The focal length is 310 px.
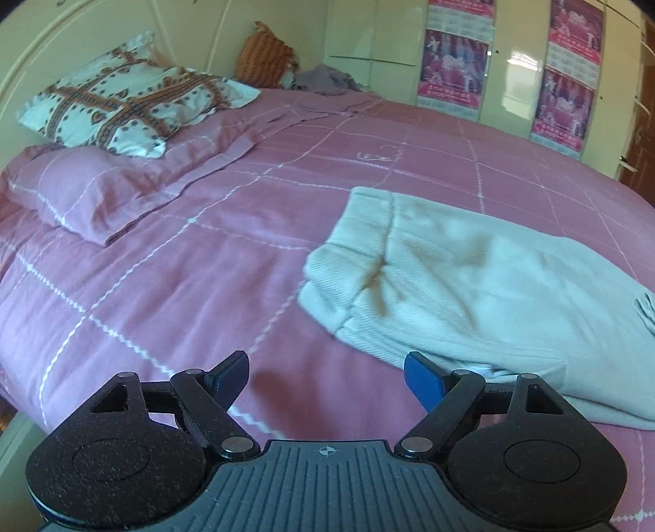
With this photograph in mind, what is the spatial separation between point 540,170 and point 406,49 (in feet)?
4.729

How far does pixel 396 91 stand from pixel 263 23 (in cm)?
109.6

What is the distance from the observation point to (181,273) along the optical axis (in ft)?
0.778

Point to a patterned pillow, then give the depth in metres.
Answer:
[123, 102], 0.368 metres

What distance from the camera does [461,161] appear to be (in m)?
0.535

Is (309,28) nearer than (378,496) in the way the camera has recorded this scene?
No

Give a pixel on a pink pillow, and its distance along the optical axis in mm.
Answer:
[82,192], 274 mm

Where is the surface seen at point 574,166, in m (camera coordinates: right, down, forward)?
(0.953, -0.448, 0.811)

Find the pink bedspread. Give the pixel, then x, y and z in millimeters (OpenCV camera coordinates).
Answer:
(197,270), at (-108, -11, 242)

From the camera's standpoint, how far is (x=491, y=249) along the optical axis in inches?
10.81

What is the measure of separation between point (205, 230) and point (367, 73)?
6.230 ft

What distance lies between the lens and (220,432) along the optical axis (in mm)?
64

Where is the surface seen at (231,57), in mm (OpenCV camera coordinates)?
(-329, -791, 818)

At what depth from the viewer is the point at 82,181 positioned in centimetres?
28.3

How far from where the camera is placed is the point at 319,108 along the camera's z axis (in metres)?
0.731

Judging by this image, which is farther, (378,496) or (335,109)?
(335,109)

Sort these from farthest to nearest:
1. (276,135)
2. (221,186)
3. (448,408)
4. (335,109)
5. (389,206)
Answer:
(335,109), (276,135), (221,186), (389,206), (448,408)

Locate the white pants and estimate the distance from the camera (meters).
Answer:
(471, 282), 0.237 meters

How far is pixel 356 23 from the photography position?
1408 mm

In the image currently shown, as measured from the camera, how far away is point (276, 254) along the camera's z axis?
0.868ft

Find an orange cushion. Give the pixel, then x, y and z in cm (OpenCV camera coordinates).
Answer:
[266, 57], at (-20.5, -78.6, 84.0)

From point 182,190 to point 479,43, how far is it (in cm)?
195.4
